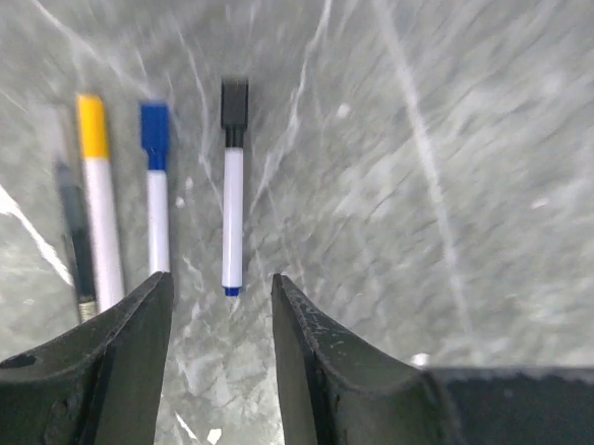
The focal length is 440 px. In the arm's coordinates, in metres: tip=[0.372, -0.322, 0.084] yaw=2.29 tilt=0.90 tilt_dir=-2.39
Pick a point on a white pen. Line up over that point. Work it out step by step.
White pen: pixel (234, 85)
Spot straight below the gripper: (234, 268)
Error right in the image ≈ 0.000 m
Error up in the image ≈ 0.088 m
Image right, in the arm's axes = (cos(yaw), sin(yaw)) = (cos(2.29), sin(2.29)) = (-0.659, 0.752)
Image up, in the arm's axes = (-sin(yaw), cos(yaw)) = (-0.752, -0.659)
Move = error right × image right + error up × image up = 0.000 × (-0.659, 0.752) + 0.088 × (-0.752, -0.659) = (-0.066, -0.058) m
Target = tip + move = (0.372, -0.322) + (-0.066, -0.058) = (0.306, -0.380) m
Length of the move = √((-0.066)² + (-0.058)²) = 0.088 m
Already lined up (within 0.02 m)? 0.088 ≥ 0.02, so no
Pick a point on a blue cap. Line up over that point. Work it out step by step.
Blue cap: pixel (154, 109)
Spot straight below the gripper: (234, 268)
Error right in the image ≈ -0.038 m
Error up in the image ≈ 0.076 m
Image right, in the arm's axes = (cos(yaw), sin(yaw)) = (cos(2.29), sin(2.29)) = (-0.659, 0.752)
Image up, in the arm's axes = (-sin(yaw), cos(yaw)) = (-0.752, -0.659)
Move = error right × image right + error up × image up = -0.038 × (-0.659, 0.752) + 0.076 × (-0.752, -0.659) = (-0.032, -0.079) m
Target = tip + move = (0.372, -0.322) + (-0.032, -0.079) = (0.340, -0.401) m
Length of the move = √((-0.032)² + (-0.079)²) = 0.085 m
Already lined up (within 0.02 m)? 0.085 ≥ 0.02, so no
